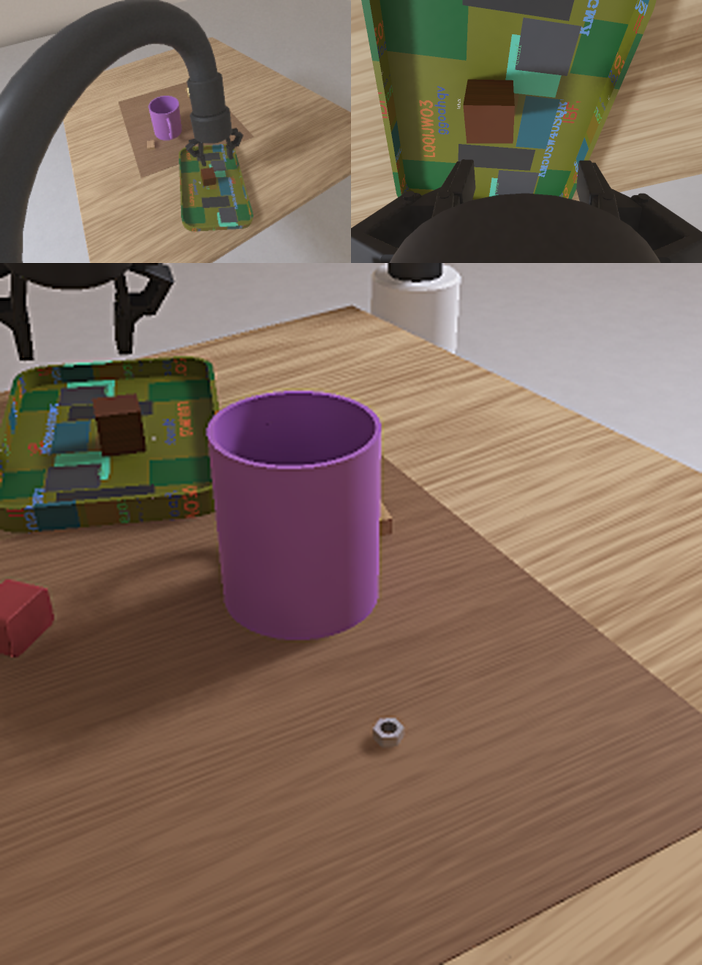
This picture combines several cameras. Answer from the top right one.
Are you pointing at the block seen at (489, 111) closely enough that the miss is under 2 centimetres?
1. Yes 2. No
2. No
